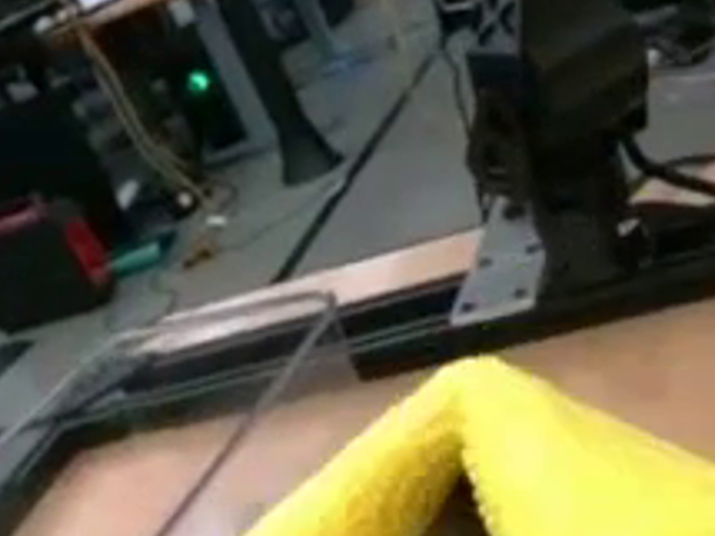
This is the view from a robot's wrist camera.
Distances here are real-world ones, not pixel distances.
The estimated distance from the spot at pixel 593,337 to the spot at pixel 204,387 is 26.2 centimetres.
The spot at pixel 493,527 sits 8.6 centimetres from the camera.
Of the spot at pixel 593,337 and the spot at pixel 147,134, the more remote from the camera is the spot at pixel 147,134.
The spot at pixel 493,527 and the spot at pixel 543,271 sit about 52.7 centimetres from each other.
